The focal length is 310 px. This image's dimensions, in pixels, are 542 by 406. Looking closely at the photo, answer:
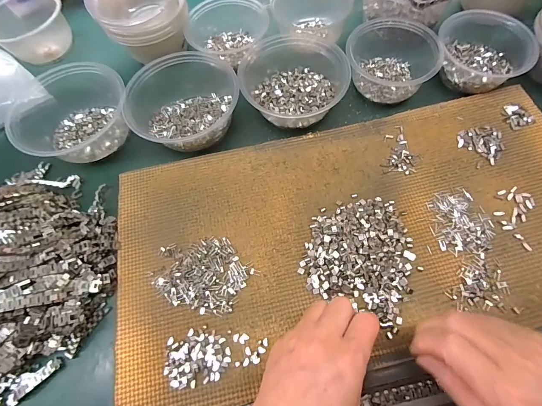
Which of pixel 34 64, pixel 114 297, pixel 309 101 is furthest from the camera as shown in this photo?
pixel 34 64

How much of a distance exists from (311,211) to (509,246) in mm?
207

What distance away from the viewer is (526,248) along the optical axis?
1.012 feet

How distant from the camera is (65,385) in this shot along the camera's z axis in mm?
316

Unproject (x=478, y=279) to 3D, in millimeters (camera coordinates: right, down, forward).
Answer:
(203, 74, 299)

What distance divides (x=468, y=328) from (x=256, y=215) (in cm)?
21.9

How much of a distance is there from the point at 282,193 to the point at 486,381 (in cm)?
24.1

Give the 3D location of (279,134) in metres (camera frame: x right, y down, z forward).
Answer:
(0.013, -0.091, 0.405)

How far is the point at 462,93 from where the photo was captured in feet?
1.290

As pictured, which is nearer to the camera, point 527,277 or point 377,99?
point 527,277

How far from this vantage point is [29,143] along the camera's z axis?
14.45 inches

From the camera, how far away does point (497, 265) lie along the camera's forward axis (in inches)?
11.97

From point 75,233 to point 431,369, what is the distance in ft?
1.147

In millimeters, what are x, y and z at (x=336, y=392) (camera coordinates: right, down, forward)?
(45, 127, 215)

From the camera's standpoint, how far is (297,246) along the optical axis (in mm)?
334

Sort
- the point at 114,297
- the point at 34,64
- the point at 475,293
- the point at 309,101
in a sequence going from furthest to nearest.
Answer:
the point at 34,64 → the point at 309,101 → the point at 114,297 → the point at 475,293

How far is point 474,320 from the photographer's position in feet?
0.759

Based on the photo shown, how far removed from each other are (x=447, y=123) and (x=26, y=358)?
51.4 cm

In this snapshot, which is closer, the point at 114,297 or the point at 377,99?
the point at 114,297

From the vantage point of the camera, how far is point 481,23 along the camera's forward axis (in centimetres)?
39.2

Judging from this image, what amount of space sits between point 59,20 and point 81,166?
0.833 feet

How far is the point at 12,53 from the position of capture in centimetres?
46.4

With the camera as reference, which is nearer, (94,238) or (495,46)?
(94,238)
